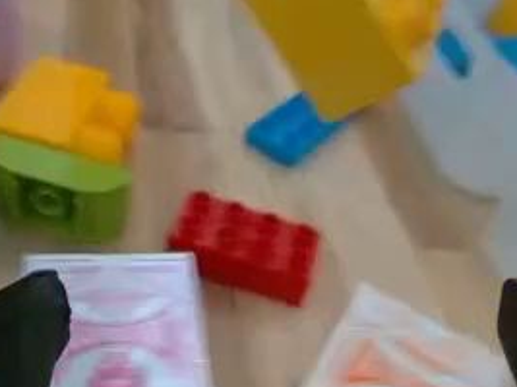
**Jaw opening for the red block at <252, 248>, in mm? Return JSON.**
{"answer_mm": 34}

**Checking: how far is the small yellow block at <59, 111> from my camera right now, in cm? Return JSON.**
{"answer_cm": 28.9}

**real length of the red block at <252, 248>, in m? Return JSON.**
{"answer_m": 0.061}

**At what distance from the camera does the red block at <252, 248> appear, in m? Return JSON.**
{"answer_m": 0.267}

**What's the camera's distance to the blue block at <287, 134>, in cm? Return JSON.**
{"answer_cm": 35.0}

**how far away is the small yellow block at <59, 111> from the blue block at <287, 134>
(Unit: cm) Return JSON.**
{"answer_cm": 12.6}

